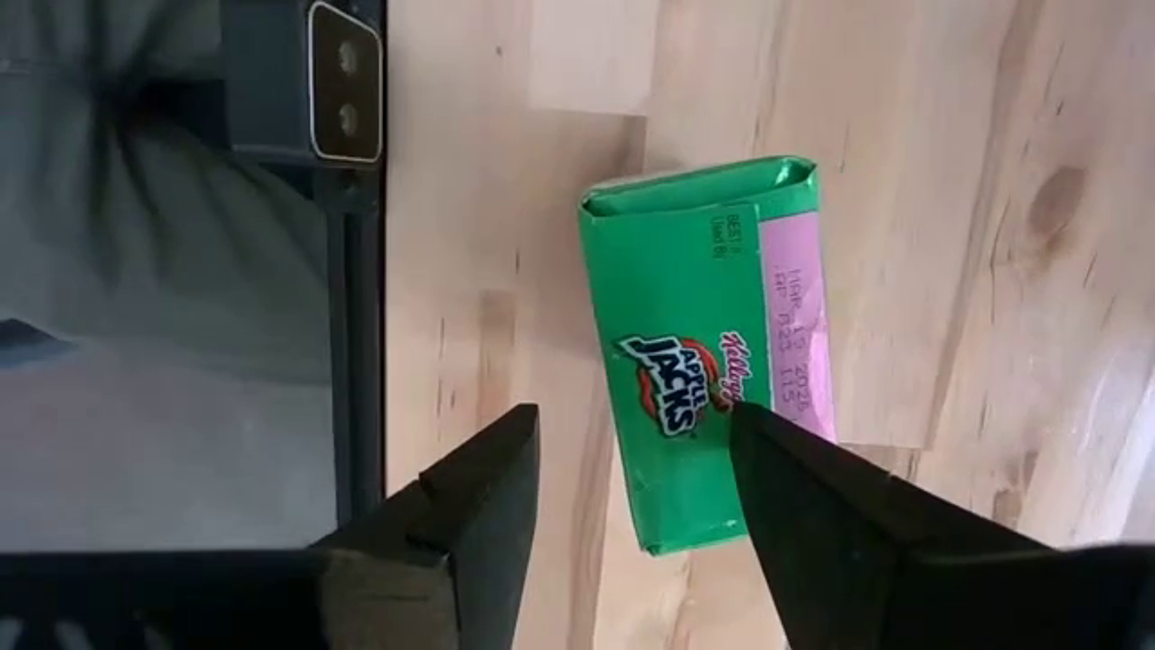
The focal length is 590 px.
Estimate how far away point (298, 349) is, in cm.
46.9
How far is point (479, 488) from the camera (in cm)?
7.1
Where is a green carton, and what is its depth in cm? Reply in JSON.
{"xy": [699, 237], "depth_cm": 10.5}
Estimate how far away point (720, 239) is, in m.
0.105
